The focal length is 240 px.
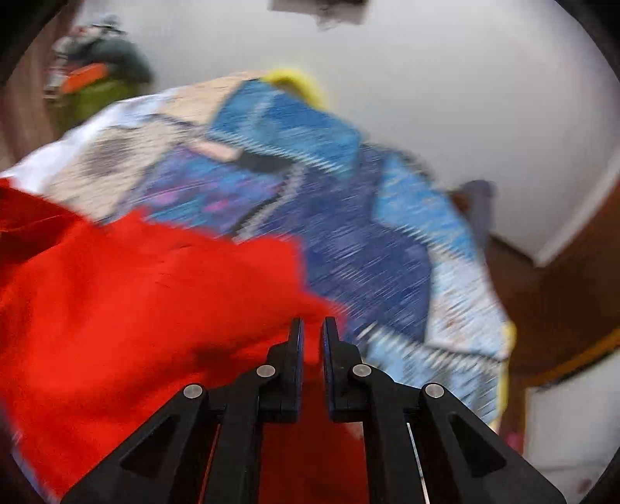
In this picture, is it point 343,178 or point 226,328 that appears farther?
point 343,178

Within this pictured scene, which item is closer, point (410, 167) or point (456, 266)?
point (456, 266)

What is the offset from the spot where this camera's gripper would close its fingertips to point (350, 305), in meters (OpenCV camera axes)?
(0.032, 0.001, 0.075)

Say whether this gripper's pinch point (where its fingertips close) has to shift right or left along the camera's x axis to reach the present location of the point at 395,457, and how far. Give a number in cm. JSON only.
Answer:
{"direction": "right", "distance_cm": 1.9}

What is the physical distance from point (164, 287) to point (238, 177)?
230mm

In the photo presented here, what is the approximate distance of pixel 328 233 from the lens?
0.249 meters

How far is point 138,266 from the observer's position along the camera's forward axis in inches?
6.00

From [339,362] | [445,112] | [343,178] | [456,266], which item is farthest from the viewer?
[445,112]

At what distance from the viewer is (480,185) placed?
991 mm

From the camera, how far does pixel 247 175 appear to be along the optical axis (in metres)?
0.321

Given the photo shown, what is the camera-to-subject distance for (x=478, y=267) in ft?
0.953

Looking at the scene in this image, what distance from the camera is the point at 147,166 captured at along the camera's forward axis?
27.9cm

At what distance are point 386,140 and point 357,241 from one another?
1.055 meters

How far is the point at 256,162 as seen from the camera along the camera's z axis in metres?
0.332

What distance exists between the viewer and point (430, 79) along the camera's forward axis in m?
0.741

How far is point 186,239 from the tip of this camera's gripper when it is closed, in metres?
0.139

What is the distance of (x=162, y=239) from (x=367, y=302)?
0.196 meters

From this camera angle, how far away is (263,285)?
15.3 centimetres

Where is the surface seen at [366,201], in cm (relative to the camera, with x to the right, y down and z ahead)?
(7.6, -8.5, 32.1)

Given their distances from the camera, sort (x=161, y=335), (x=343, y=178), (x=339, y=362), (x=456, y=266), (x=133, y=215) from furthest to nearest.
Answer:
1. (x=343, y=178)
2. (x=456, y=266)
3. (x=133, y=215)
4. (x=161, y=335)
5. (x=339, y=362)

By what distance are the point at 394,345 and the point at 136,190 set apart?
375 millimetres

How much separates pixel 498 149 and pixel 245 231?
1362mm

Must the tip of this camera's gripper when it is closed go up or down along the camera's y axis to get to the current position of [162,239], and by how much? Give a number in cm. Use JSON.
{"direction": "up", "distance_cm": 5.7}

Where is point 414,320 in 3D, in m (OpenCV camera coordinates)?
(0.103, 0.059, 0.222)

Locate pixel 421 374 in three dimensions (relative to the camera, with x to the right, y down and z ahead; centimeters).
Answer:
(10.1, 10.4, 18.8)

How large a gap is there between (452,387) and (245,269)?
0.220 meters

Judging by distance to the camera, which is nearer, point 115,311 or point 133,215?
point 115,311
